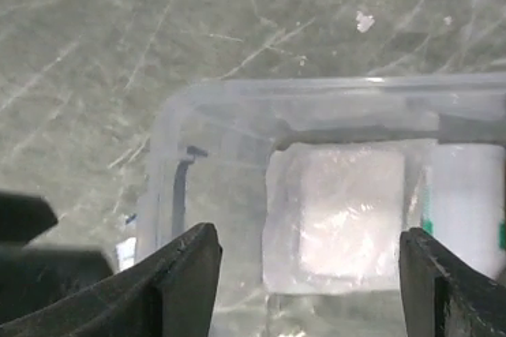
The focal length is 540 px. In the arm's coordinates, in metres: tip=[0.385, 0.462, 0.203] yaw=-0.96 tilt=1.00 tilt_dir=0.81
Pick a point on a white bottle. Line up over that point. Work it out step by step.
White bottle: pixel (463, 216)
Where the gripper would land: (416, 225)
Error right in the image ≈ 0.031 m
Error up in the image ≈ 0.005 m
Image right, in the arm's axes = (cos(yaw), sin(yaw)) = (cos(-0.96), sin(-0.96)) = (0.574, -0.819)
Image up, in the arm's axes = (-sin(yaw), cos(yaw)) = (0.819, 0.574)
Move = error right · image right + error up · image up = 0.031 · (0.574, -0.819) + 0.005 · (0.819, 0.574) = (0.022, -0.023) m
Goal = tip + move = (0.385, 0.462) + (0.022, -0.023) = (0.407, 0.439) m
Length of the move = √(0.022² + (-0.023)²) = 0.032 m
Lined up before moving (within 0.02 m)? 0.032 ≥ 0.02, so no
